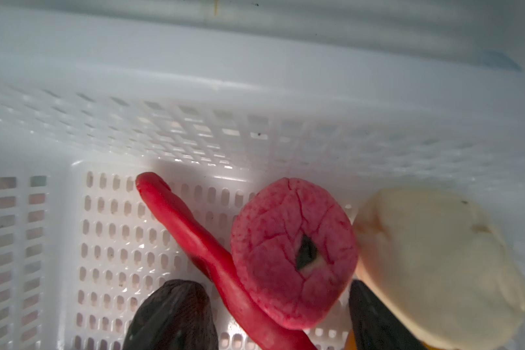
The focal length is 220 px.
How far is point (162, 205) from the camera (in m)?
0.13
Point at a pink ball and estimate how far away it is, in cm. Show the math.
Location: (293, 250)
Edges: (249, 295), (341, 207)
Span in the image = sqrt((341 - 249)^2 + (295 - 207)^2) = 127 px
Physical span ≈ 5.5 cm
Depth = focal length * physical span / span in the image = 220 * 5.5 / 127 = 9.5 cm
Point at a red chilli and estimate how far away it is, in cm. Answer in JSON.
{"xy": [208, 250], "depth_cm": 12.7}
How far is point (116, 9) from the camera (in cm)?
15.5
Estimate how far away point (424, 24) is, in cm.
15.5
